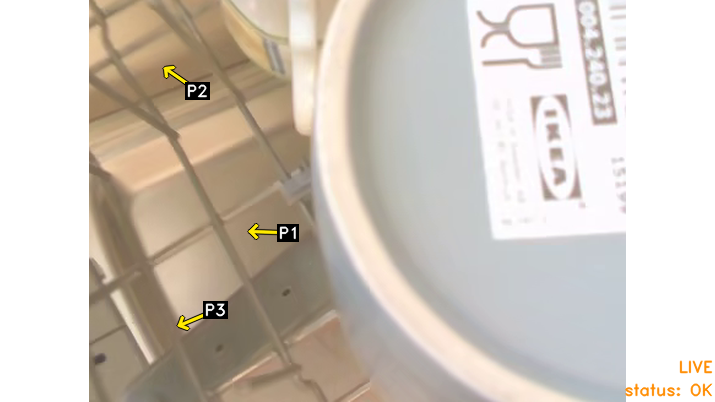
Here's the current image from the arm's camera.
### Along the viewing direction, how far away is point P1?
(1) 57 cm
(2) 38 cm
(1) 57 cm

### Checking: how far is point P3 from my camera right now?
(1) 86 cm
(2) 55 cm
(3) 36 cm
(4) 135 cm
(2) 55 cm

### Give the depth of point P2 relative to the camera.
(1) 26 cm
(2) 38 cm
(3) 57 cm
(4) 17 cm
(3) 57 cm

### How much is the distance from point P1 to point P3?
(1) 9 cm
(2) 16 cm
(1) 9 cm

